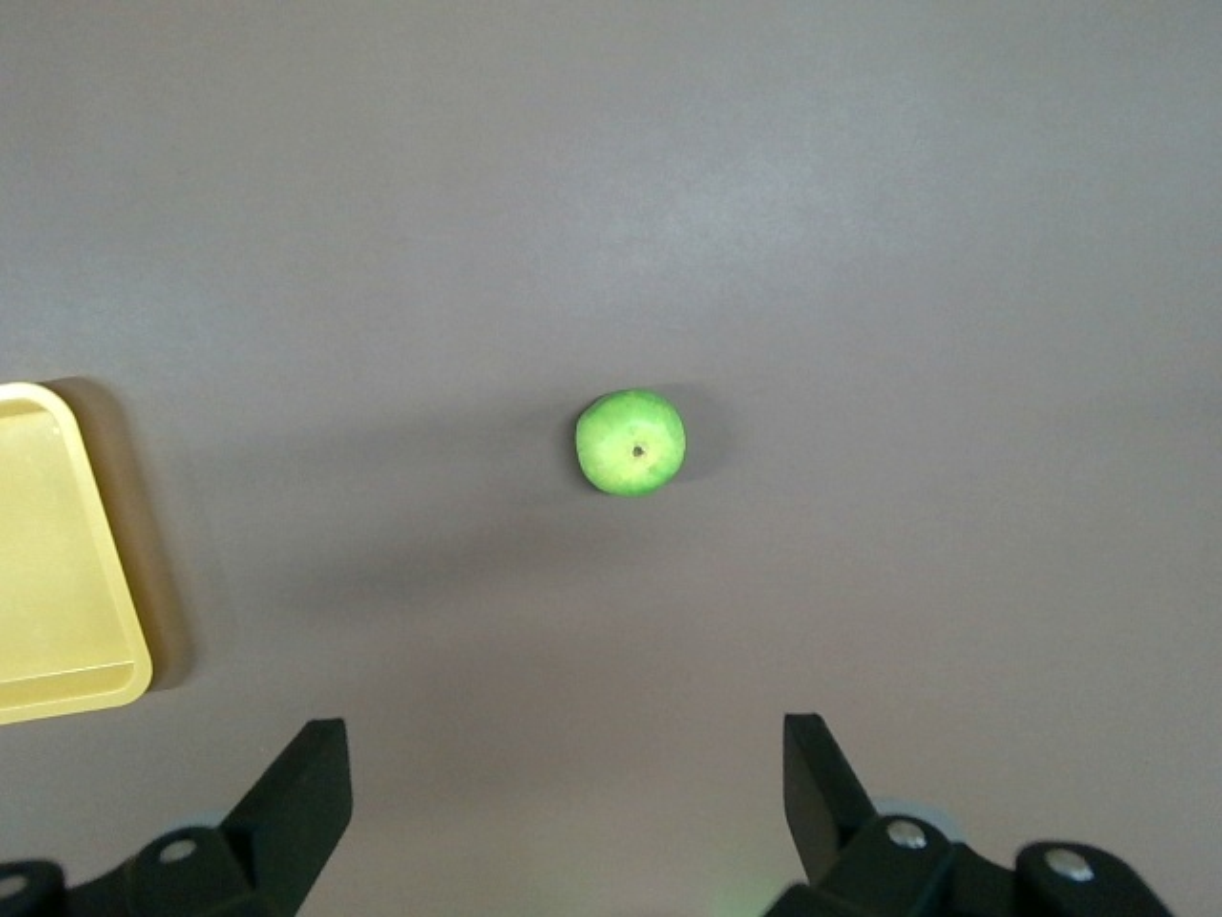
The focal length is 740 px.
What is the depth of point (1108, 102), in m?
0.517
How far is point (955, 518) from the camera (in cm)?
58.6
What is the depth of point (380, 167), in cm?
52.7
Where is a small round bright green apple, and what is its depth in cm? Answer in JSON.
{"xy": [631, 434], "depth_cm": 50.5}
